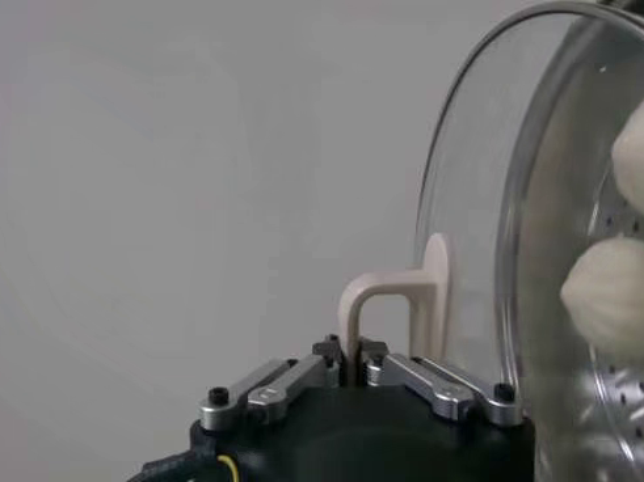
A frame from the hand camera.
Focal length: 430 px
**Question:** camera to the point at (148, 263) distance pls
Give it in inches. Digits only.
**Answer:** 21.2

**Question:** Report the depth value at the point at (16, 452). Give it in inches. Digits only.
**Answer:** 21.8

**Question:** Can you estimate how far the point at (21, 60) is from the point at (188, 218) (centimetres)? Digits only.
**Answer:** 27.3

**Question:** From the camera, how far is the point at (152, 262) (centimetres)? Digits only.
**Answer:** 53.8

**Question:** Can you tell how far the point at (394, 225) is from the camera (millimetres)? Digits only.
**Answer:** 522

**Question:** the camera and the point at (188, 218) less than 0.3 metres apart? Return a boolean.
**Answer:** false

